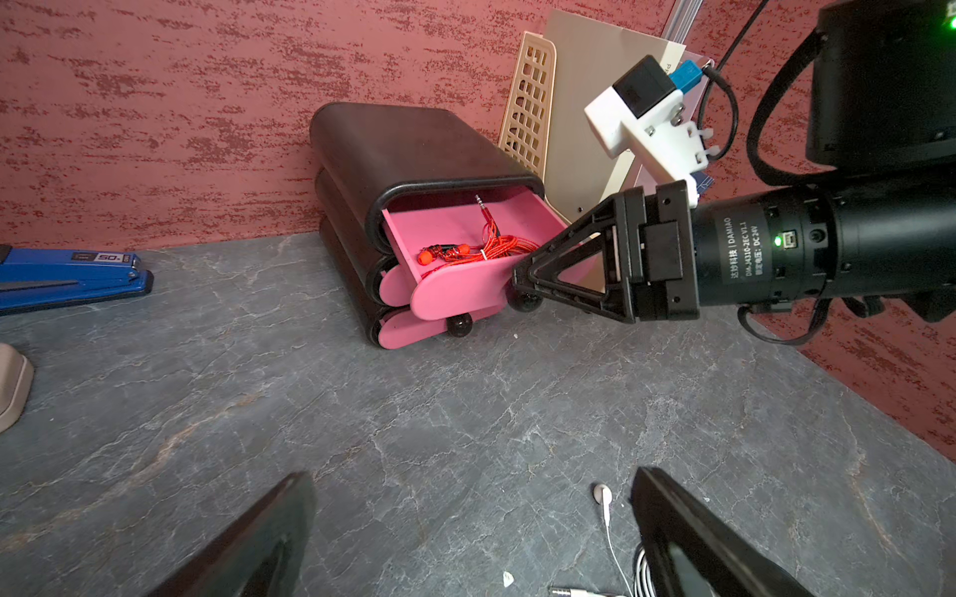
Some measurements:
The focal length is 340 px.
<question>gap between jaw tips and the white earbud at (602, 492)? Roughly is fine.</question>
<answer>27 centimeters</answer>
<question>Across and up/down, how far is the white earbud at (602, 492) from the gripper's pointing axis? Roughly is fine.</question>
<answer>12 centimeters right / 20 centimeters down</answer>
